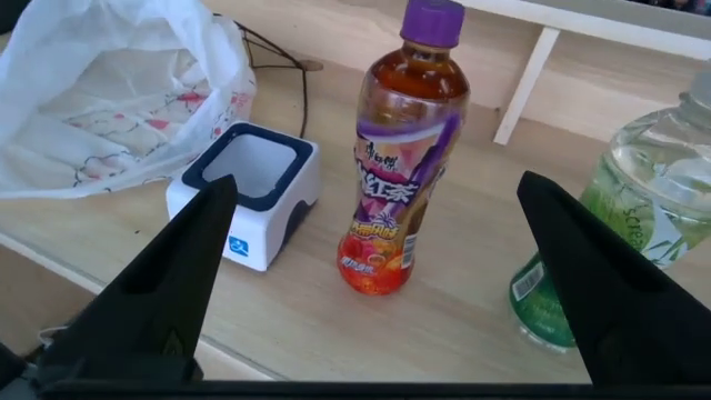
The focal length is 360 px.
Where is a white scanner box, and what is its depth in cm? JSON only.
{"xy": [247, 191], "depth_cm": 30.3}
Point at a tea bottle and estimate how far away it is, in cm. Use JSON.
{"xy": [401, 156], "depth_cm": 20.5}
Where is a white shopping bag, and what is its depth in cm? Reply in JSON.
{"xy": [106, 95], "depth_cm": 50.3}
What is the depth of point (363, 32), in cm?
60.4
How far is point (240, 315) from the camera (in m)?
0.29
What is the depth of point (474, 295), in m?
0.32
